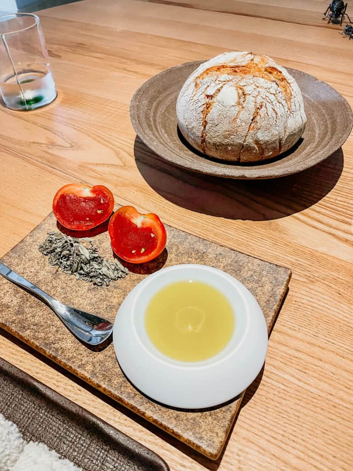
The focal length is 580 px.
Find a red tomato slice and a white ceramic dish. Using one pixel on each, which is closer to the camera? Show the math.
Red tomato slice: at (82, 206), depth ≈ 52.3 cm
White ceramic dish: at (190, 374), depth ≈ 38.7 cm
Depths: 38.7 < 52.3
Closer to the camera: white ceramic dish
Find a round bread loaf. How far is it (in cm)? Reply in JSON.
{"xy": [240, 108], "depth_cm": 53.2}
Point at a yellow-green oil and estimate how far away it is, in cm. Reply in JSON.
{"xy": [190, 320], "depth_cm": 41.4}
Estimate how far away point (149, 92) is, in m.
0.634
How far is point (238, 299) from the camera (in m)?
0.423
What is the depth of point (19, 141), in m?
0.665
